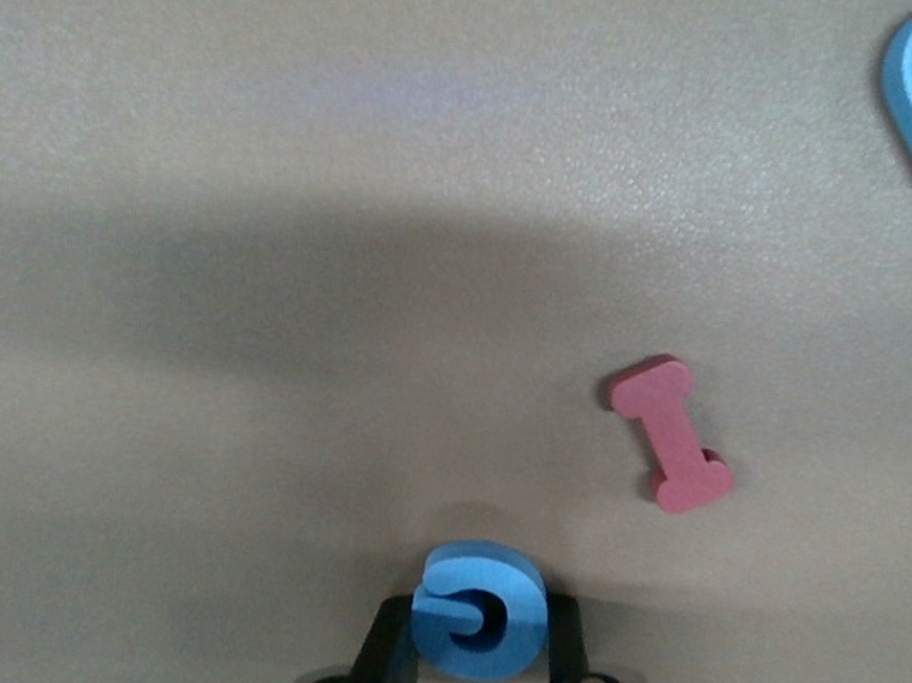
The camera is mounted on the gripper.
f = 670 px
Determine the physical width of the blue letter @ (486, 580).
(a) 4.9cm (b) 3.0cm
b
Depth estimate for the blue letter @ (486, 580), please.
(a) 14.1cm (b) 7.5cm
a
